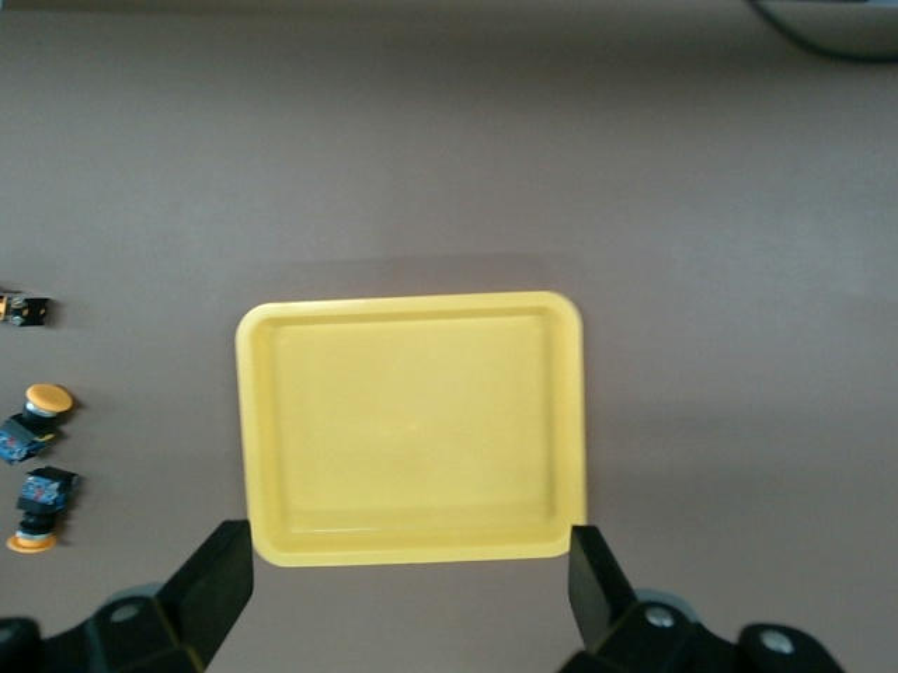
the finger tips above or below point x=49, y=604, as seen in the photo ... above
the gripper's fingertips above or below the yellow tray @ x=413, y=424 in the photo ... below
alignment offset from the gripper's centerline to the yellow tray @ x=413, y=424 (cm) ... left 2.6 and down 7.3
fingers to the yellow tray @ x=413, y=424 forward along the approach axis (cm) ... 38.7
